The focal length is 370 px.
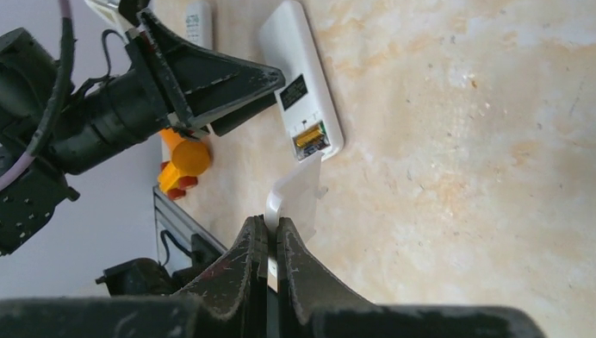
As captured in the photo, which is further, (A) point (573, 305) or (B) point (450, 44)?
(B) point (450, 44)

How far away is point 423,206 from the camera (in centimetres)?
24.8

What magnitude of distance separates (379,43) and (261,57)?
150 mm

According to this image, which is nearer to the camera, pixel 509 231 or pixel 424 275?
pixel 509 231

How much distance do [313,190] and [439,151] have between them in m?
0.113

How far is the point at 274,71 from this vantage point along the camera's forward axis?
0.973 ft

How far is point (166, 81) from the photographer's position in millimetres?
283

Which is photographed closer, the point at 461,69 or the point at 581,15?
the point at 581,15

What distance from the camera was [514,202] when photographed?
0.202 metres

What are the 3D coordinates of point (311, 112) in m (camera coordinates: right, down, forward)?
(0.010, -0.045, 0.298)

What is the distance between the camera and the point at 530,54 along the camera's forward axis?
7.34 inches

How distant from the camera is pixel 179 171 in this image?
1.734 feet

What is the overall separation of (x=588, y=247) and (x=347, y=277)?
17.6 cm

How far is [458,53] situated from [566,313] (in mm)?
147

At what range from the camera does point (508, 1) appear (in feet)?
0.624

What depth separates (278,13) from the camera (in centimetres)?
31.6

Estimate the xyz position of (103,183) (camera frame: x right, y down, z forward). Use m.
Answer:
(-0.364, 0.026, 0.679)

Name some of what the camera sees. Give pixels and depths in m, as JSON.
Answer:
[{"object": "thin white cover plate", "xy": [296, 194], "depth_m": 0.144}]
